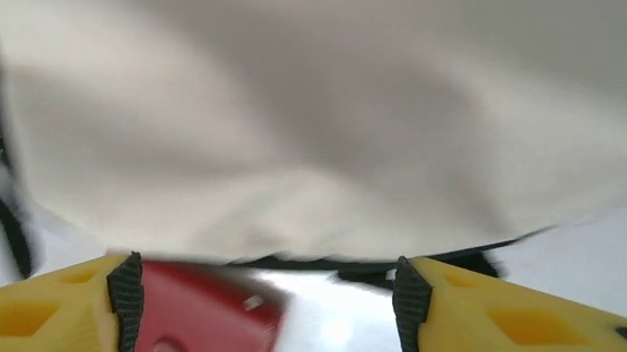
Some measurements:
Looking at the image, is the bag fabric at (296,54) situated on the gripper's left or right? Pretty sure it's right.
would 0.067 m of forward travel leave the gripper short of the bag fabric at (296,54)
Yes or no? yes
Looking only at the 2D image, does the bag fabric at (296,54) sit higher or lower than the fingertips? In the 2D image, the bag fabric at (296,54) appears higher than the fingertips.
